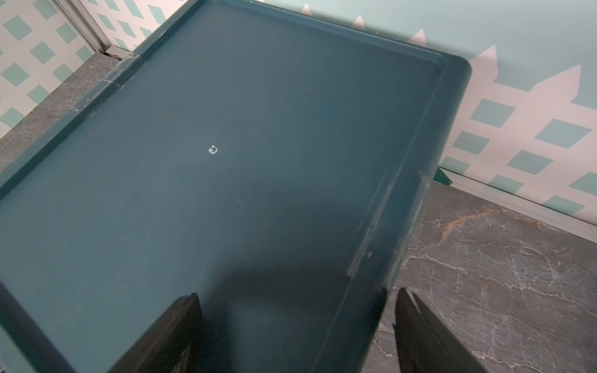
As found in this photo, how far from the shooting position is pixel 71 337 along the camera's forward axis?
0.104 m

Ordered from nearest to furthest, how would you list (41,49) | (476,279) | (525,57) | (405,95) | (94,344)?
(94,344) < (405,95) < (525,57) < (476,279) < (41,49)

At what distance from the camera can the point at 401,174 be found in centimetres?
11.4

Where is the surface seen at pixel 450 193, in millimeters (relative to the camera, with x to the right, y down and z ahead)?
(186, 7, 344)

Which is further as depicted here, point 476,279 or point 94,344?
point 476,279

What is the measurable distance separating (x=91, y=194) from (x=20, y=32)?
0.577 m

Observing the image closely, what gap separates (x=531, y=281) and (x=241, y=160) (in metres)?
0.333

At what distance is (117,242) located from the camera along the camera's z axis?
11.7 centimetres

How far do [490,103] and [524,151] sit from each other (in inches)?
2.86

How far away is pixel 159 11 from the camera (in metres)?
0.409

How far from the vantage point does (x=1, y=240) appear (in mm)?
122

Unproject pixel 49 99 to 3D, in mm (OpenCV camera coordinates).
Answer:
(-457, -150, 485)

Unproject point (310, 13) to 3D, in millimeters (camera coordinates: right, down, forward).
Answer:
(13, -179, 292)

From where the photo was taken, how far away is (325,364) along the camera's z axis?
9.2 centimetres

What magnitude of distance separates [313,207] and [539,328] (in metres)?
0.306

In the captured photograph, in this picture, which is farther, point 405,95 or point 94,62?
point 94,62

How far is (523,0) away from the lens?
20.0 cm

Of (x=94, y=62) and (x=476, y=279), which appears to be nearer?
(x=476, y=279)

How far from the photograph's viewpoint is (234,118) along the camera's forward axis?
0.140m

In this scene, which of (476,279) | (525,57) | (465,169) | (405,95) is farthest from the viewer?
(465,169)

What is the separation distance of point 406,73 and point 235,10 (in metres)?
0.119

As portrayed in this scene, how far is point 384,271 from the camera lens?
0.330 feet

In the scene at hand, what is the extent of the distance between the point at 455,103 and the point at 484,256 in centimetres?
25.0
